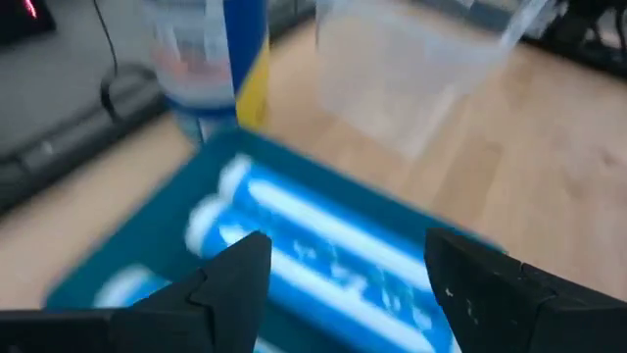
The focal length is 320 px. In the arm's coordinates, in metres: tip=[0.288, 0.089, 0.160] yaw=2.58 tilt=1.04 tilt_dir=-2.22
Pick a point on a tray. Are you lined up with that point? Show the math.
Tray: pixel (208, 169)
Where the gripper would land if lowered vertically: (301, 340)
Error right in the picture ≈ -0.088 m
Error up in the picture ≈ 0.127 m
Picture right, in the arm's axes = (cos(yaw), sin(yaw)) = (cos(2.58), sin(2.58)) = (-0.846, 0.533)
Picture up, in the arm's axes = (-sin(yaw), cos(yaw)) = (-0.533, -0.846)
Move = error right × picture right + error up × picture up = -0.088 × (-0.846, 0.533) + 0.127 × (-0.533, -0.846) = (0.007, -0.154) m
Target = tip + move = (0.288, 0.089) + (0.007, -0.154) = (0.295, -0.065) m
Distance to move = √(0.007² + (-0.154)²) = 0.154 m
Lined up (within 0.02 m)? 0.154 ≥ 0.02, so no
